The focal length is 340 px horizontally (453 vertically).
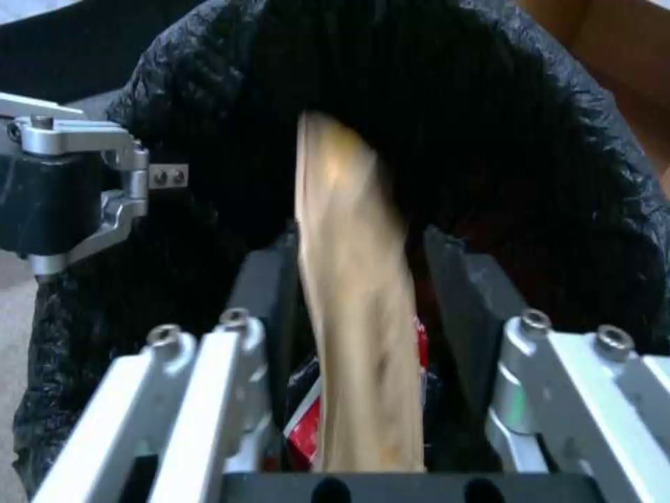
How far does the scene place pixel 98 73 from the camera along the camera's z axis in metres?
0.49

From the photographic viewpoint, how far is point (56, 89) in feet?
1.56

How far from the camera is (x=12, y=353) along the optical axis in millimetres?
496

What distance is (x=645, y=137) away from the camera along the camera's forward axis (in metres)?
0.69
